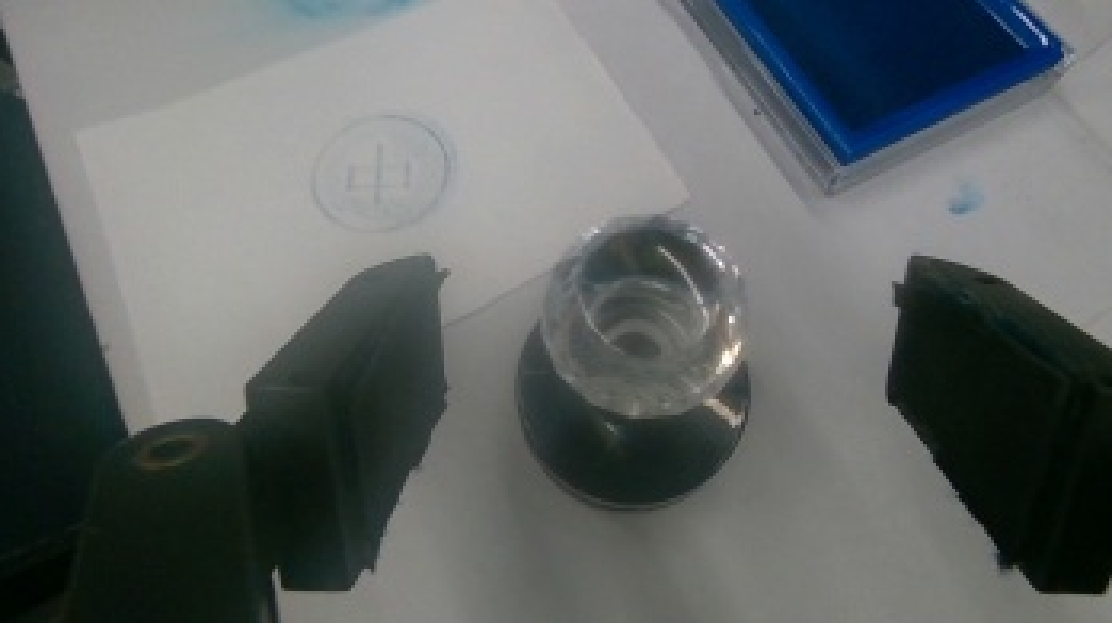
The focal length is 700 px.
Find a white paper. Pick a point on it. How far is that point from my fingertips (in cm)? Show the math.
Where the fingertips would meet: at (667, 321), depth ~ 11.2 cm
White paper: at (480, 65), depth ~ 21.8 cm
Forward = object depth - fingertip depth = 21.8 - 11.2 = 10.6 cm
Right of the fingertips ~ -5.0 cm
Down from the fingertips ~ -7.4 cm
Distance = sqrt(forward**2 + right**2 + down**2) = sqrt(10.6**2 + (-5.0)**2 + (-7.4)**2) = 13.9 cm
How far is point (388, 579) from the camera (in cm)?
15.8
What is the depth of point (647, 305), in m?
0.115
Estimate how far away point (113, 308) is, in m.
0.182
